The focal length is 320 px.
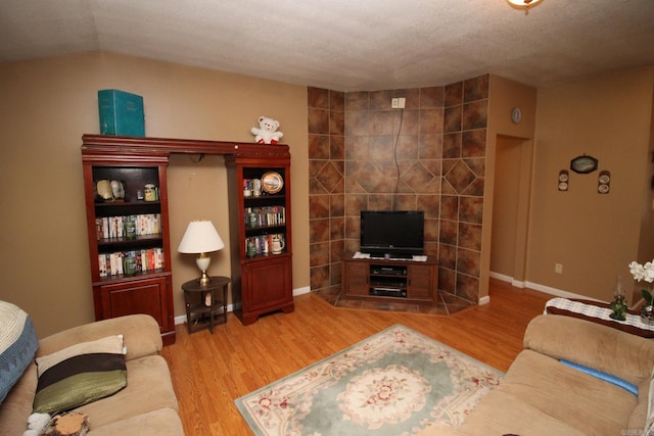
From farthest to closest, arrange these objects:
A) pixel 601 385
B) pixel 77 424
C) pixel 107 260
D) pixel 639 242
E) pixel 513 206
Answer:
pixel 513 206 → pixel 639 242 → pixel 107 260 → pixel 601 385 → pixel 77 424

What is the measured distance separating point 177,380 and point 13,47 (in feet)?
8.80

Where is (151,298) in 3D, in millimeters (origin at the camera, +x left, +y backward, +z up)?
(1556, -2871, -717)

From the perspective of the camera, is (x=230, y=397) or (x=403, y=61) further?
(x=403, y=61)

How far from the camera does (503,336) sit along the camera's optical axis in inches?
123

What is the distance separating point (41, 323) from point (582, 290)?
5705 mm

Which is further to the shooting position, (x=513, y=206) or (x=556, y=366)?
(x=513, y=206)

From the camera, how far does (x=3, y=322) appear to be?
1453 mm

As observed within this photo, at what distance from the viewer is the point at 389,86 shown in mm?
4020

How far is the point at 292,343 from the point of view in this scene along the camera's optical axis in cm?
302

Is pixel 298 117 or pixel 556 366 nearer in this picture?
pixel 556 366

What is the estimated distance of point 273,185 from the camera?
3.50 m

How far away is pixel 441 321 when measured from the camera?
11.3 feet

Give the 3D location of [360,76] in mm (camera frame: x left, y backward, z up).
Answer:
(-366, -3561, 1564)

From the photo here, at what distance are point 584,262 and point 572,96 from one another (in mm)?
2000

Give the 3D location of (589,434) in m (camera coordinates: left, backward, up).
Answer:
(-1.14, -1.41, -0.95)

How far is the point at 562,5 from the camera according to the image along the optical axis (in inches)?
81.1

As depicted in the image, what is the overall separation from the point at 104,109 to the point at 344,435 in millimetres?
3002

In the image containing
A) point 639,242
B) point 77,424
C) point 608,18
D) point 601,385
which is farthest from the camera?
point 639,242

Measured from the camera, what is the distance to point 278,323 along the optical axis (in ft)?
11.3

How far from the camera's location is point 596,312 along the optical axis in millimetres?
2285

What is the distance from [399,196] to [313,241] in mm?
1289

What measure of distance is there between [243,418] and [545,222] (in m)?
4.19
